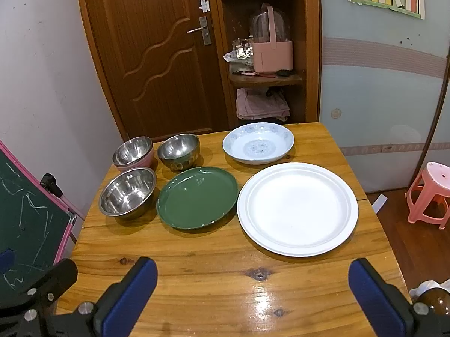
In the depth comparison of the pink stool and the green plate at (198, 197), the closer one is the green plate.
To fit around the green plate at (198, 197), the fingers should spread 18 cm.
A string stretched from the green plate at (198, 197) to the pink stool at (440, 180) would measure 121 cm.
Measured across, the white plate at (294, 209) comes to 23 cm.
